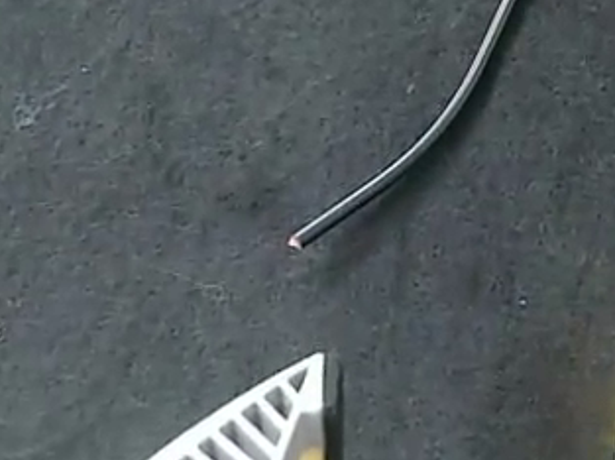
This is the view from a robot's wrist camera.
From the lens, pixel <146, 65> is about 8.3 inches away.
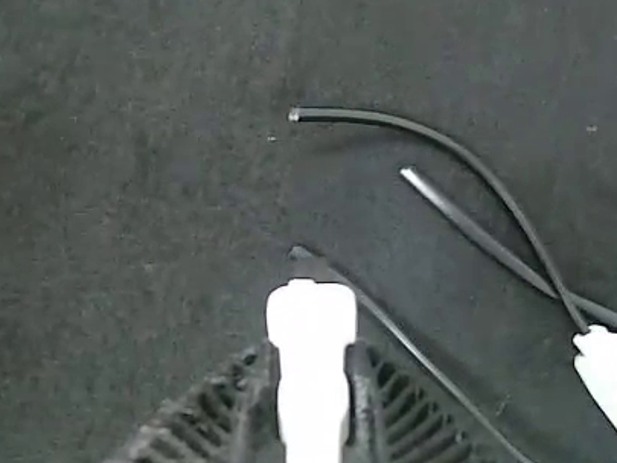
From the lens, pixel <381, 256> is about 8.9 inches away.
